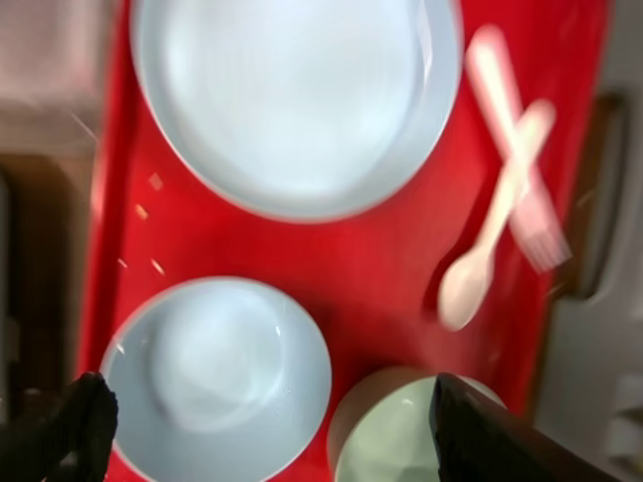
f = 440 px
Operator: What's the approach distance from the fingertips to the pale blue bowl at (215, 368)?
Robot: 0.137 m more.
Operator: What's the approach distance from the fingertips to the red serving tray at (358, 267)?
Robot: 0.177 m more.
Operator: Need the left-right offset of the red serving tray wrt the fingertips.
Robot: Around 0.055 m right.
Operator: Tell me if the pale blue bowl is further right than the fingers.
Robot: No.
